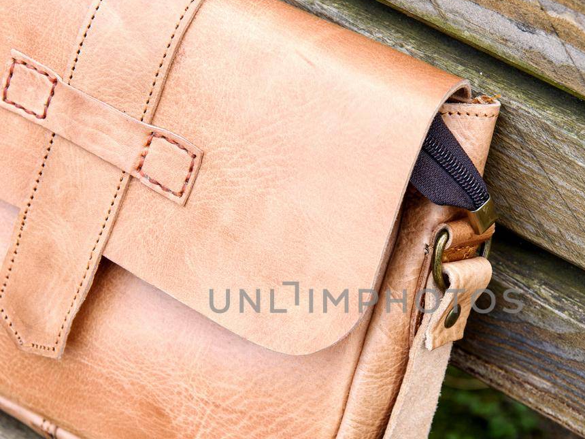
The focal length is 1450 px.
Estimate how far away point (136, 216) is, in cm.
53.7
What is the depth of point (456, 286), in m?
0.52
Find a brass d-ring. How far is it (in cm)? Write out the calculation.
Pixel: (439, 257)
Opposite edges: (432, 269), (490, 237)
Apparent size = sqrt((490 - 432)**2 + (269 - 237)**2) = 66 px
True size ~ 2.4 cm
Depth = focal length * true size / apparent size = 1450 * 2.4 / 66 = 52.7 cm
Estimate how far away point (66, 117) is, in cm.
54.0
